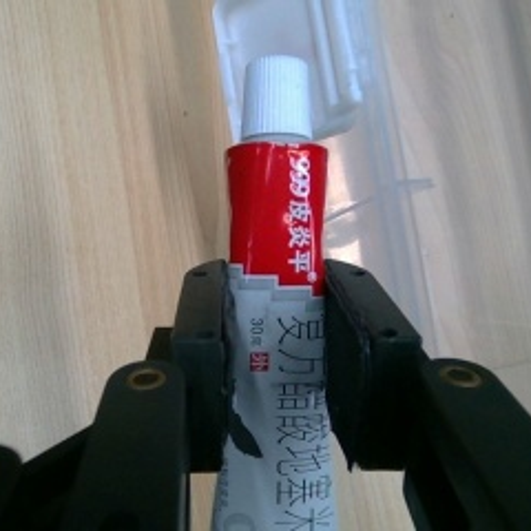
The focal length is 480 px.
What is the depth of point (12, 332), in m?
0.220
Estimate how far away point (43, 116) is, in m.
0.231
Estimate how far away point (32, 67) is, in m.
0.232
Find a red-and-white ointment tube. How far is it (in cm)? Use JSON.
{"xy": [273, 494], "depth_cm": 8.7}
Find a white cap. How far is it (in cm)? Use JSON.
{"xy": [277, 100], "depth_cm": 9.0}
